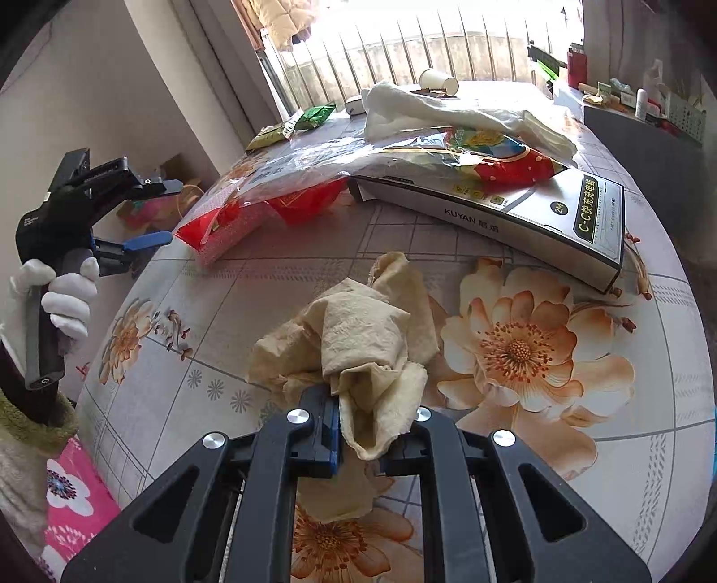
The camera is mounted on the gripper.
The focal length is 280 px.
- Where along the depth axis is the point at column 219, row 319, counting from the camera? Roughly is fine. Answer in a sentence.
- The range from the camera to the point at column 219, row 319 is 19 centimeters.
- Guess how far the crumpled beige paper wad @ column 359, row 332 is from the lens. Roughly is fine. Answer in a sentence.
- The crumpled beige paper wad @ column 359, row 332 sits 9 centimeters from the camera.
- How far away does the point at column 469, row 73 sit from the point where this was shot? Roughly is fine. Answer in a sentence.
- Measured from the camera, the point at column 469, row 73 is 133 centimeters away.
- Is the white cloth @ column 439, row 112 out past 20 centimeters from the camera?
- no
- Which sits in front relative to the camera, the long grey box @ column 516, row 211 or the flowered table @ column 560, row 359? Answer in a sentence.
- Measured from the camera, the closer of the long grey box @ column 516, row 211 and the flowered table @ column 560, row 359 is the flowered table.
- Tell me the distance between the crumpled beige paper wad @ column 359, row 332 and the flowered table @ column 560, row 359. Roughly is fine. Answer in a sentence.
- The estimated distance from the flowered table @ column 560, row 359 to the crumpled beige paper wad @ column 359, row 332 is 10 centimeters.
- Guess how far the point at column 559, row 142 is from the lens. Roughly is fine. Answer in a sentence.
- The picture puts the point at column 559, row 142 at a depth of 13 centimeters.
